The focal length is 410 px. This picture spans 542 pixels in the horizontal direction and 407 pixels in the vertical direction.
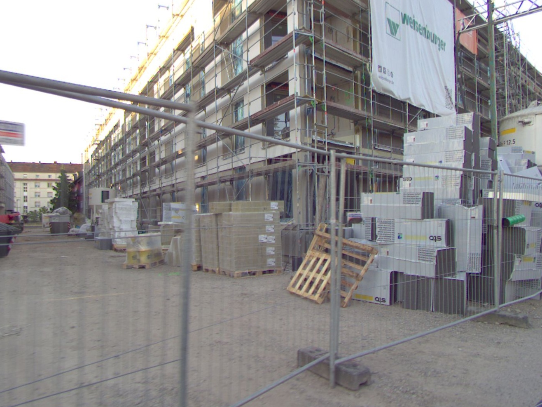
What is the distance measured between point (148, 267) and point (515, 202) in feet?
27.4

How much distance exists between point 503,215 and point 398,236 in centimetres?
143

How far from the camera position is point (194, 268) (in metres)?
10.2

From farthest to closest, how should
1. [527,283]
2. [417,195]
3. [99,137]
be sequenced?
[99,137] → [527,283] → [417,195]

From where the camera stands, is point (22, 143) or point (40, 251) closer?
point (22, 143)

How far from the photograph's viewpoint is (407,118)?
67.8ft

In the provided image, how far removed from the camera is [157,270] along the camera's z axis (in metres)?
10.1

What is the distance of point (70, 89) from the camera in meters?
1.58

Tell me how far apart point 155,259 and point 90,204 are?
1682cm

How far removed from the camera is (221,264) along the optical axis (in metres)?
9.28

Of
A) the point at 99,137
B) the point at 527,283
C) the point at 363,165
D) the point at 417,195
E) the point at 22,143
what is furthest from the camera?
the point at 99,137

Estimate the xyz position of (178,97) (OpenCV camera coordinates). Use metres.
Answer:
(-0.41, -0.45, 1.75)

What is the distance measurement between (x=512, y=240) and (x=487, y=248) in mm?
384

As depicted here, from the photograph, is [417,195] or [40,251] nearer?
[417,195]

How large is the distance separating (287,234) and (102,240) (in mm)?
7622

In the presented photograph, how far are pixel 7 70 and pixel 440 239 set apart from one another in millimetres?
6227

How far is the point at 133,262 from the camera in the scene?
11.0 metres

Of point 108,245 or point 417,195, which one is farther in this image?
point 108,245

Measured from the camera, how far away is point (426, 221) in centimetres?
660

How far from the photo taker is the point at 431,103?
794 inches

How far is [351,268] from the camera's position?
6.82 metres

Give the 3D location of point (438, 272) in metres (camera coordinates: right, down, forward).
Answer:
(2.38, 0.96, 6.26)

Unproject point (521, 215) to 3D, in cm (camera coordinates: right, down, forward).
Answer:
(341, 16, 615)
